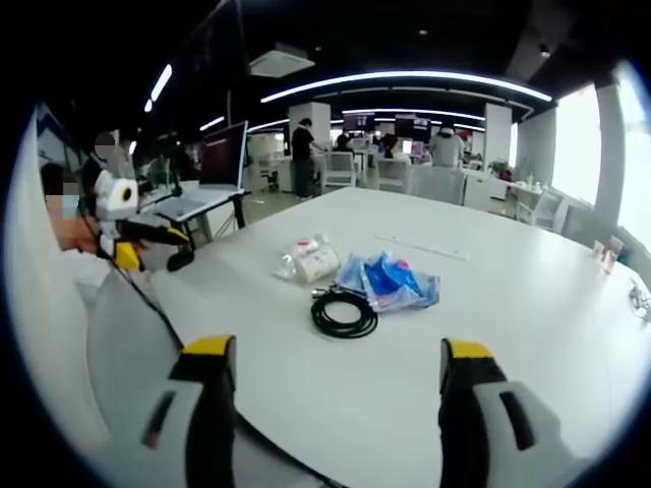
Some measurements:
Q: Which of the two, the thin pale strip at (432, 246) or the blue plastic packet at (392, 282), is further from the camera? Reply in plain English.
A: It's the thin pale strip.
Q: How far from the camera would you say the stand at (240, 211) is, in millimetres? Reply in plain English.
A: Around 839 mm.
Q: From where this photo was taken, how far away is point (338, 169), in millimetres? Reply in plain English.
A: Roughly 2917 mm from the viewpoint.
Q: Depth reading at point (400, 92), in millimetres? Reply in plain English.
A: Estimated at 4238 mm.
